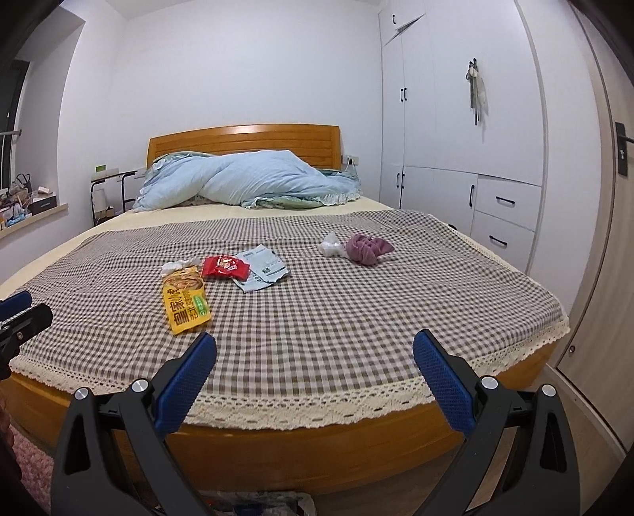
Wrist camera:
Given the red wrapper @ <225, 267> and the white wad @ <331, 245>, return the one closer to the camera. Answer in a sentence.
The nearer to the camera, of the red wrapper @ <225, 267> and the white wad @ <331, 245>, is the red wrapper.

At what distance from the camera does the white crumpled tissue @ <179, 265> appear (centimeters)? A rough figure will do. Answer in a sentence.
From the viewpoint of this photo, the white crumpled tissue @ <179, 265> is 45 cm away.

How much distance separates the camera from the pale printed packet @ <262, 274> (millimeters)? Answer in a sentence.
The pale printed packet @ <262, 274> sits 481 mm from the camera.

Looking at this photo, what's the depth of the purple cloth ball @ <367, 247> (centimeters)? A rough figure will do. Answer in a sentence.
The purple cloth ball @ <367, 247> lies at roughly 51 cm from the camera.

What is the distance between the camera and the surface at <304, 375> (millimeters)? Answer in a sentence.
Along the camera's viewing axis, the surface at <304, 375> is 241 mm out.

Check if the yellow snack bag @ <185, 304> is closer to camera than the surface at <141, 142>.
Yes.

